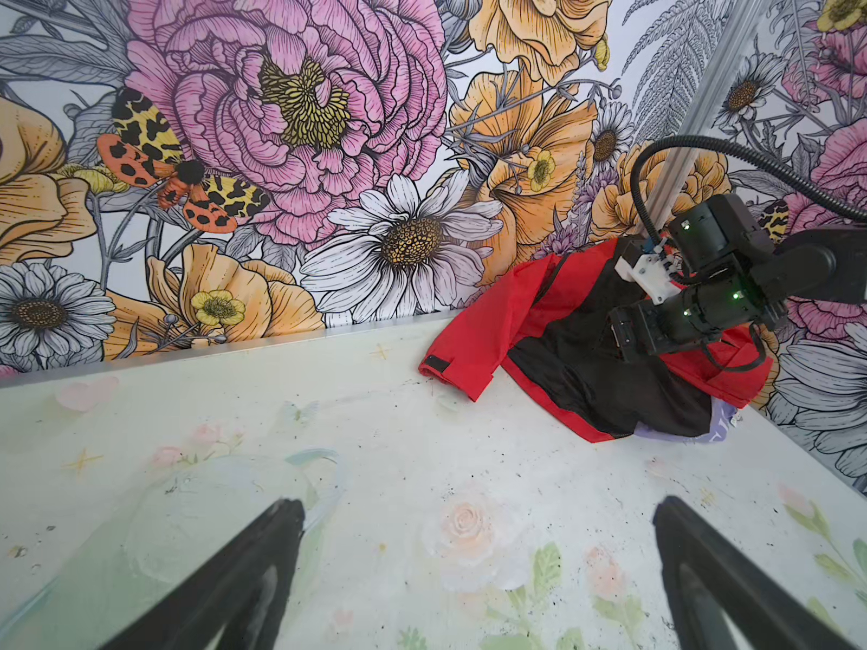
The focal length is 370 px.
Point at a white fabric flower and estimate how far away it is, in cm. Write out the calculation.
Pixel: (389, 269)
Edges: (308, 256), (492, 235)
Size in the image = sqrt((492 - 308)^2 + (256 - 235)^2) = 185 px
Physical size: about 30.8 cm
Depth = focal length * physical size / size in the image = 370 * 30.8 / 185 = 61.6 cm
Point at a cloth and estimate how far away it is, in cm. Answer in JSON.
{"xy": [537, 328], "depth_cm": 65.5}
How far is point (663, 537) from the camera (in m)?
0.09
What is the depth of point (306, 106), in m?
0.44
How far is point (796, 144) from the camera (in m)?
0.62
